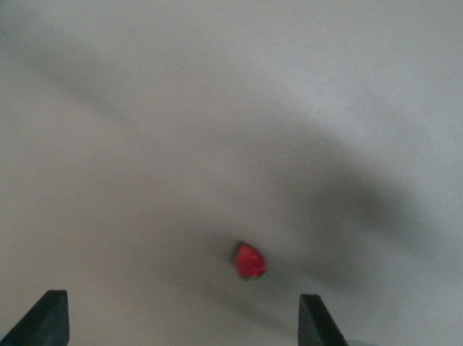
lateral gap to the red strawberry located at column 249, row 261: 51 mm right
the red strawberry located at column 249, row 261 distance from viewpoint: 393 mm
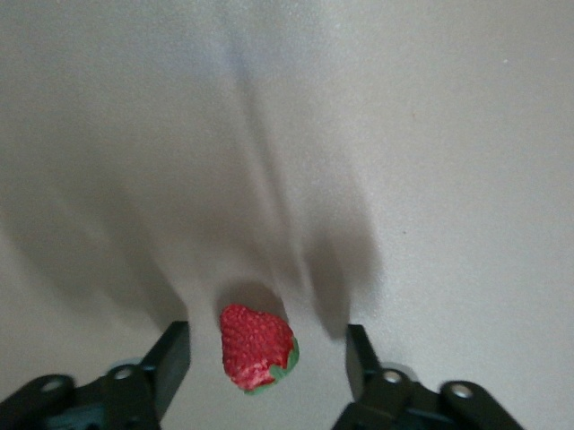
lateral gap to the small red strawberry located at column 257, row 340: 2 mm left
the small red strawberry located at column 257, row 340 distance from viewpoint: 134 mm
